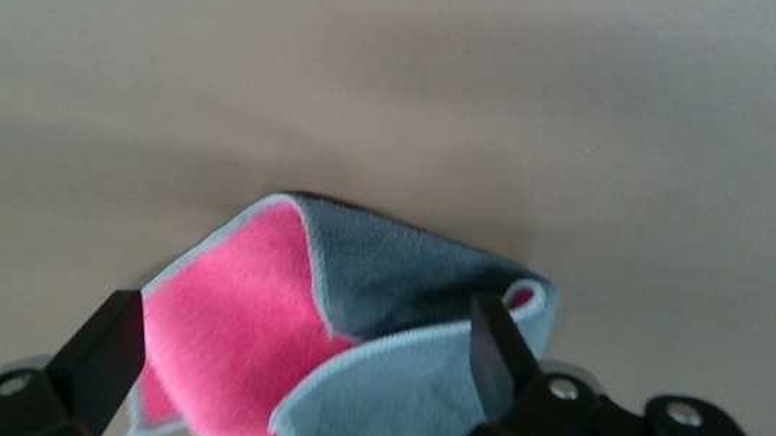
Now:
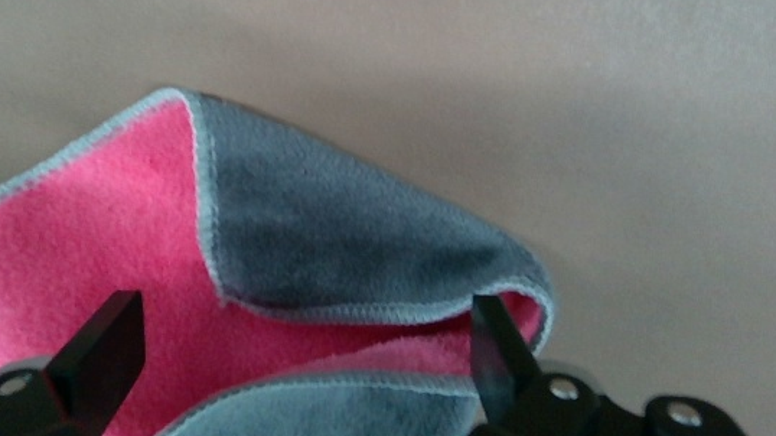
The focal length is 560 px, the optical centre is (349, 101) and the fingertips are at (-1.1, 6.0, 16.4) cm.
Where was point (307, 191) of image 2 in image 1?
[386, 259]
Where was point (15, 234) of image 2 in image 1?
[183, 301]
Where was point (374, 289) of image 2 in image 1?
[438, 318]
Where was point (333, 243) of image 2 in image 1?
[408, 291]
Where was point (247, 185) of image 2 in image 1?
[344, 260]
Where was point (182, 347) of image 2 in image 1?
[304, 369]
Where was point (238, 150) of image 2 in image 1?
[337, 238]
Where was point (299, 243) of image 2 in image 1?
[383, 294]
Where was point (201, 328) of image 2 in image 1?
[315, 355]
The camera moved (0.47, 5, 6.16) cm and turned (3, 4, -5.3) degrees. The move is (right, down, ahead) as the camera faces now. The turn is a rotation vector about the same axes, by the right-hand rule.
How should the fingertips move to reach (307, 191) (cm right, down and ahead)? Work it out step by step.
Same point in image 1: (386, 259)
Lens distortion: small
Corrected for the turn = (386, 259) rotated by (-3, -4, 5.3) degrees = (331, 292)
Shift in y = 292 − 191 = 101 px
Pixels from centre = 292 − 101 = 191 px
Depth = (focal length × move down − pixels from centre × move ahead) ÷ shift = (560 × 5 − 191 × 6.16) ÷ 101 = (2800 − 1176.56) ÷ 101 = 1623.44 ÷ 101 = 16.1 cm
Right of the camera = (x − centre x) × depth ÷ focal length = (307 − 349) × 16.1 ÷ 560 = -1.2 cm
Down from the camera = (y − centre y) × depth ÷ focal length = (191 − 101) × 16.1 ÷ 560 = 2.6 cm
Offset = (right, down, depth) − fingertips = (-1.2, 2.6, 16.1) − (-1.1, 6.0, 16.4) = (-0.1, -3.4, -0.3) cm
Between the fingers? no
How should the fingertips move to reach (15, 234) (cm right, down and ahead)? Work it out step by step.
Same point in image 1: (183, 301)
Lens distortion: small
Corrected for the turn = (183, 301) rotated by (-3, -4, 5.3) degrees = (116, 321)
Shift in x = 116 − 15 = 101 px
Pixels from centre = 116 − 349 = -233 px
Depth = (focal length × move right − pixels from centre × move ahead) ÷ shift = (560 × 0.47 − (-233) × 6.16) ÷ 101 = (263.2 − (-1435.28)) ÷ 101 = 1698.48 ÷ 101 = 16.8 cm
Right of the camera ≈ -10.2 cm
Down from the camera ≈ 4.0 cm
Offset = (right, down, depth) − fingertips = (-10.2, 4.0, 16.8) − (-1.1, 6.0, 16.4) = (-9.1, -2.0, 0.4) cm
Between the fingers? no
